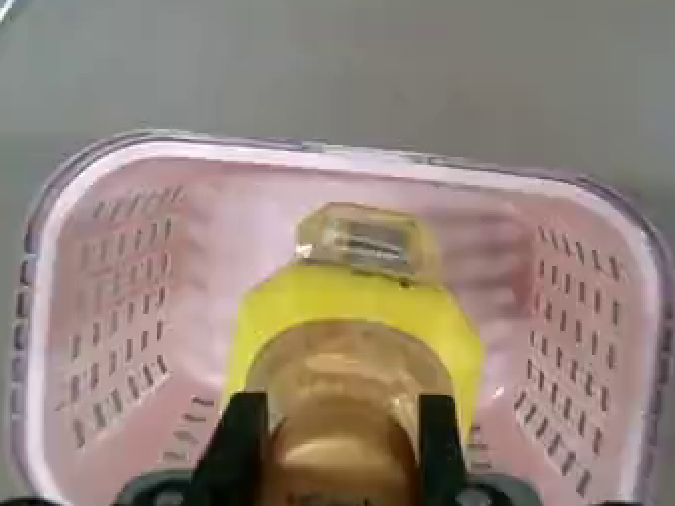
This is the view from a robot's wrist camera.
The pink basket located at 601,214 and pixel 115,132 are 32.5 cm apart.
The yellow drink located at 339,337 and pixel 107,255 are 27.5 cm apart.
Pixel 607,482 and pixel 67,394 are 26.4 cm apart.
